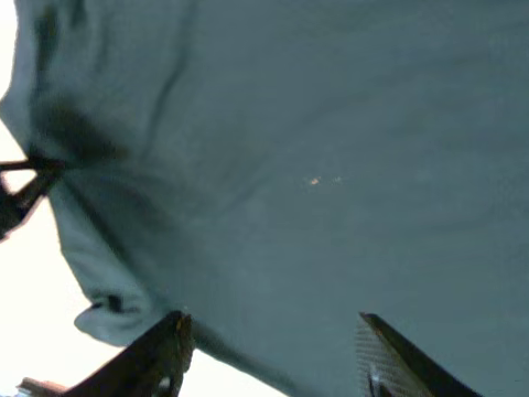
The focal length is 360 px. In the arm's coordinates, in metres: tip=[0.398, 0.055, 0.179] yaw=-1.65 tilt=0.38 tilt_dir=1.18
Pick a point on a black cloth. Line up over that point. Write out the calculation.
Black cloth: pixel (348, 156)
Going straight down, the gripper lands at: (366, 169)
Gap right in the image ≈ -0.014 m
Gap up in the image ≈ 0.009 m
Image right, in the arm's axes = (cos(yaw), sin(yaw)) = (cos(-1.65), sin(-1.65)) = (-0.079, -0.997)
Image up, in the arm's axes = (-sin(yaw), cos(yaw)) = (0.997, -0.079)
Move = gap right × image right + gap up × image up = -0.014 × (-0.079, -0.997) + 0.009 × (0.997, -0.079) = (0.010, 0.013) m
Target = tip + move = (0.398, 0.055) + (0.010, 0.013) = (0.408, 0.068) m
Distance to move = √(0.010² + 0.013²) = 0.016 m
Already lined up (within 0.02 m)? 0.016 < 0.02, so yes
